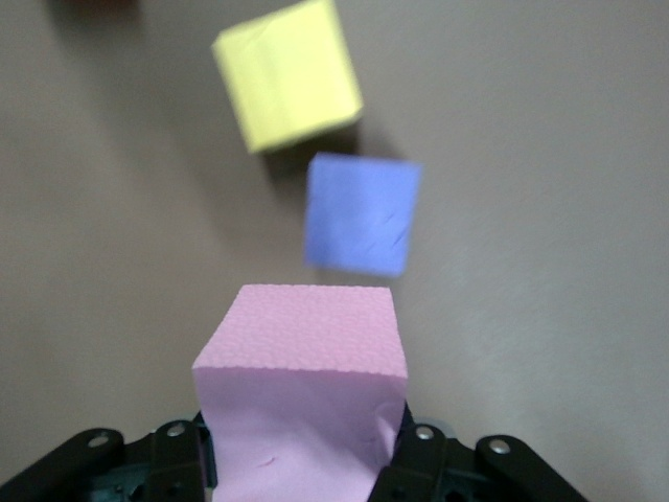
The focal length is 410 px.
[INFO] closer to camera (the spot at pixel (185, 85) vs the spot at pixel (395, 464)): The spot at pixel (395, 464)
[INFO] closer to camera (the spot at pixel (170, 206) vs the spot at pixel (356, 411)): The spot at pixel (356, 411)
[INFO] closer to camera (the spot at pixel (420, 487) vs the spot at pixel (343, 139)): The spot at pixel (420, 487)
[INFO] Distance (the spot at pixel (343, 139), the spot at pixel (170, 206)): 13.3 cm
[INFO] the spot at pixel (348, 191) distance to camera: 22.2 cm
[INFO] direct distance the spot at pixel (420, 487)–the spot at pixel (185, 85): 27.5 cm
